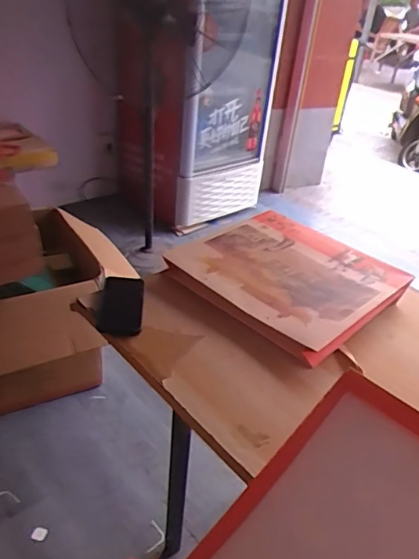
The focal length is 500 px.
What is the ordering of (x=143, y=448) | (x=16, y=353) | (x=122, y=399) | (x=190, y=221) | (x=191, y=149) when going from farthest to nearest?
(x=190, y=221), (x=191, y=149), (x=122, y=399), (x=143, y=448), (x=16, y=353)

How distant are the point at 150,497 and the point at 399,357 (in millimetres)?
916

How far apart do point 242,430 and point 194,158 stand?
7.180 ft

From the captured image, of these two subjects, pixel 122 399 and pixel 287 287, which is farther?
pixel 122 399

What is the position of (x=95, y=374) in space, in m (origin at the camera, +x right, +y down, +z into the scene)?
(-0.395, 0.331, 1.721)

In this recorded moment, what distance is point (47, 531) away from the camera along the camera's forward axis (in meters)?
1.327

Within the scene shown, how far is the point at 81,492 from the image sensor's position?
4.725 feet

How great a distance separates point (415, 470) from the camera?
55.9 cm

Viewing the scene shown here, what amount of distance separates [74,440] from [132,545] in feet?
1.360

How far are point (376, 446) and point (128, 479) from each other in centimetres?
108.9

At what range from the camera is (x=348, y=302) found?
933mm

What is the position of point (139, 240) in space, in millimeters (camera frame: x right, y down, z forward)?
(-368, -203, 2650)

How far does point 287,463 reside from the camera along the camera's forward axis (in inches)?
23.99

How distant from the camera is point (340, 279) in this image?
3.312 feet

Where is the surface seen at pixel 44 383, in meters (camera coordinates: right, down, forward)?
(-0.549, 0.345, 1.643)

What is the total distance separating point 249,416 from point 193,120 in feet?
6.320

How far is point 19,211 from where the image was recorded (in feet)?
3.905

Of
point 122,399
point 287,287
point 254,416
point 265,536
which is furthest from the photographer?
point 122,399

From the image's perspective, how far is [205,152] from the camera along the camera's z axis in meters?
2.789

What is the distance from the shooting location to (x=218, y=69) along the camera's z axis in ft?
8.066

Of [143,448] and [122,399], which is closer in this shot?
[143,448]

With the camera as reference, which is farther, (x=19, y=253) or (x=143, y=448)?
(x=143, y=448)

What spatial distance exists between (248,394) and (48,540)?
0.910 metres
